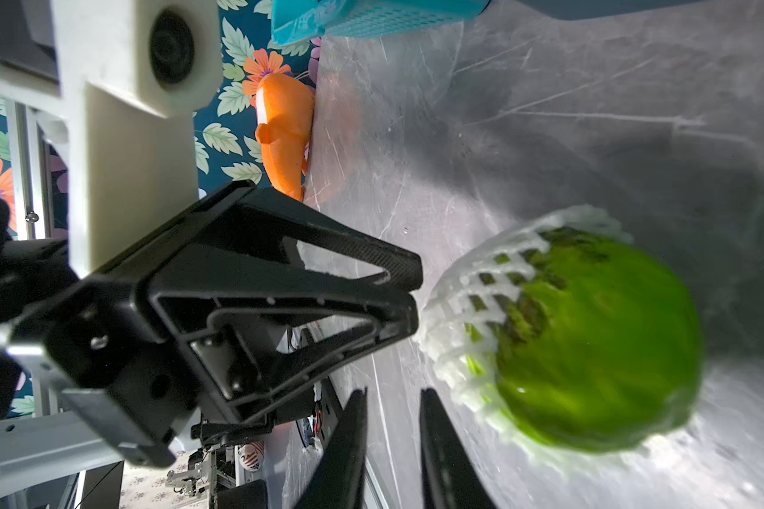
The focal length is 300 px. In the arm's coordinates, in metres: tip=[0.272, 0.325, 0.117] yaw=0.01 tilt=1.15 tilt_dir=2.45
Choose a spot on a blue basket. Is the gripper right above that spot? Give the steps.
Blue basket: pixel (354, 4)
Where the gripper would land: (449, 391)
Gap right in the picture ≈ -0.029 m
Gap up in the picture ≈ 0.162 m
Picture right, in the arm's axes = (cos(yaw), sin(yaw)) = (cos(0.01), sin(0.01)) = (1.000, 0.010)
Picture up, in the arm's axes = (-sin(yaw), cos(yaw)) = (-0.010, 1.000)
Move = gap right × picture right + gap up × picture up = -0.029 × (1.000, 0.010) + 0.162 × (-0.010, 1.000) = (-0.031, 0.162) m
Goal = tip + move = (0.272, 0.325) + (-0.031, 0.162) = (0.241, 0.487) m
Length of the move = √((-0.031)² + 0.162²) = 0.165 m
Lined up (within 0.02 m)? 0.165 ≥ 0.02, so no
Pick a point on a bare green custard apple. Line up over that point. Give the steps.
Bare green custard apple: pixel (599, 370)
Where the gripper would land: (449, 391)
Gap right in the picture ≈ 0.042 m
Gap up in the picture ≈ 0.014 m
Picture right, in the arm's axes = (cos(yaw), sin(yaw)) = (cos(0.01), sin(0.01)) = (1.000, 0.010)
Picture up, in the arm's axes = (-sin(yaw), cos(yaw)) = (-0.010, 1.000)
Move = gap right × picture right + gap up × picture up = 0.042 × (1.000, 0.010) + 0.014 × (-0.010, 1.000) = (0.042, 0.014) m
Goal = tip + move = (0.272, 0.325) + (0.042, 0.014) = (0.314, 0.339) m
Length of the move = √(0.042² + 0.014²) = 0.044 m
Lined up before the move (within 0.02 m)? 0.044 ≥ 0.02, so no
